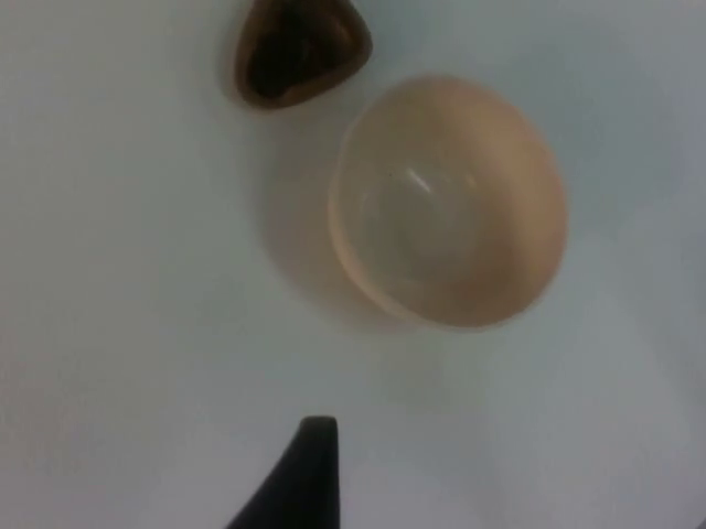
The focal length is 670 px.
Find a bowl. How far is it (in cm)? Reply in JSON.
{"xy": [447, 204], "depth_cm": 43.6}
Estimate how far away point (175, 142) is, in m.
0.385
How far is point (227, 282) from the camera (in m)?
0.381
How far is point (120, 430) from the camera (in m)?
0.346
